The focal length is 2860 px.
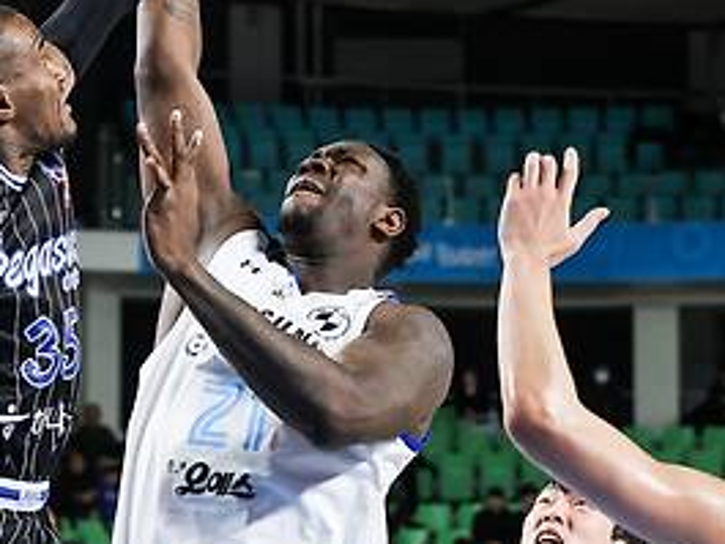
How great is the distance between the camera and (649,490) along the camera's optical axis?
481 cm

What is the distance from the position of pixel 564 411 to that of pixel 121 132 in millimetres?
22886

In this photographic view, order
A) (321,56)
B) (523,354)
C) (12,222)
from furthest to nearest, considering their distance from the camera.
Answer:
(321,56) > (12,222) > (523,354)

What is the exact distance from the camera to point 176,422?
608 centimetres

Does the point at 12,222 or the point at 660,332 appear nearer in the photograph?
the point at 12,222

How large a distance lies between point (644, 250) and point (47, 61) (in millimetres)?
24232

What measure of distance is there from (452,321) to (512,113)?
268 cm

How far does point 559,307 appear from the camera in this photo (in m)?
32.4

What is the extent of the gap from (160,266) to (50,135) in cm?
74

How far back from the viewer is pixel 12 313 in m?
5.79

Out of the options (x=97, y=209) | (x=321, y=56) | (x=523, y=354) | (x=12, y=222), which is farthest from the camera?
(x=321, y=56)

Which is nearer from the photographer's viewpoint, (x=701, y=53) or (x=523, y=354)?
(x=523, y=354)

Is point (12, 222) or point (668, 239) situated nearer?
point (12, 222)

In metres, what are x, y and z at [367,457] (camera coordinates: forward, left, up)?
(6.01, -0.01, -0.39)

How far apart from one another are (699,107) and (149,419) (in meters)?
25.9

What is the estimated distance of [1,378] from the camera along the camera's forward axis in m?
5.77

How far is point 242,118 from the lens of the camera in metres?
30.7

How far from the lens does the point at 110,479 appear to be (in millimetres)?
25909

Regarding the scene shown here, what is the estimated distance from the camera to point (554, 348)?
16.0 ft

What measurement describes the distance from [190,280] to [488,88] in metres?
27.1

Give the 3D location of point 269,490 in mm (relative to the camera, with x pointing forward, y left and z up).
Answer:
(5992, 194, -458)

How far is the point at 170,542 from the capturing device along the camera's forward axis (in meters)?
6.01

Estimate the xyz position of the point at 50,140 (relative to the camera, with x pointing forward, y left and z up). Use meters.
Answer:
(6.00, 0.66, 0.28)
